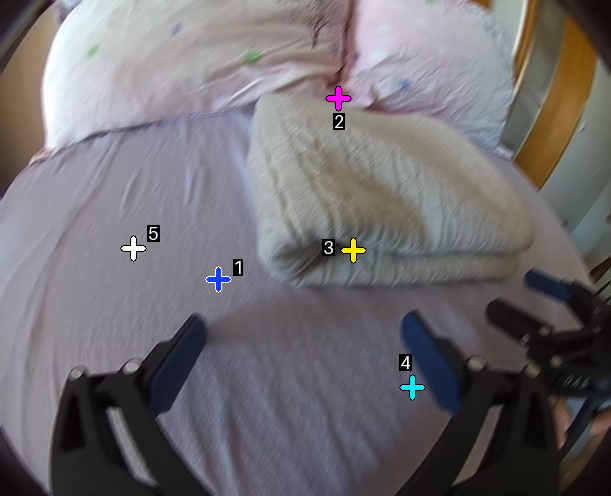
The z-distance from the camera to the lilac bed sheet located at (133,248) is 13 cm.
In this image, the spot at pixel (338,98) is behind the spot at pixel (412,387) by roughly 22 cm.
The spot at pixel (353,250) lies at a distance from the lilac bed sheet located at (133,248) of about 14 cm.
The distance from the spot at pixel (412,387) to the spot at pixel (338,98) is 39 cm.
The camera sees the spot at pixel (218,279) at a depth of 13 cm.
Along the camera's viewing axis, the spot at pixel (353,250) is 14 cm out.
